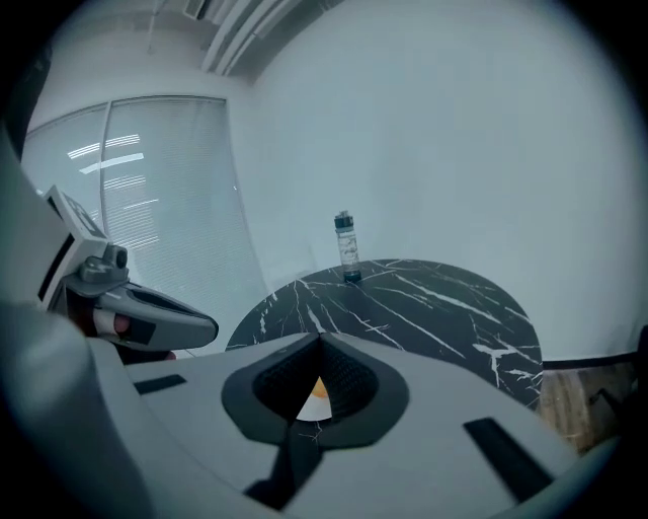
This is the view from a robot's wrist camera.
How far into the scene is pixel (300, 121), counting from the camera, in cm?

85

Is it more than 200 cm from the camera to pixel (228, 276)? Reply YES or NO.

NO

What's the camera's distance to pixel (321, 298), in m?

0.51

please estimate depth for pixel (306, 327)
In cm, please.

37

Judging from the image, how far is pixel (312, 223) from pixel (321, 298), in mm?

627

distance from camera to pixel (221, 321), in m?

1.10

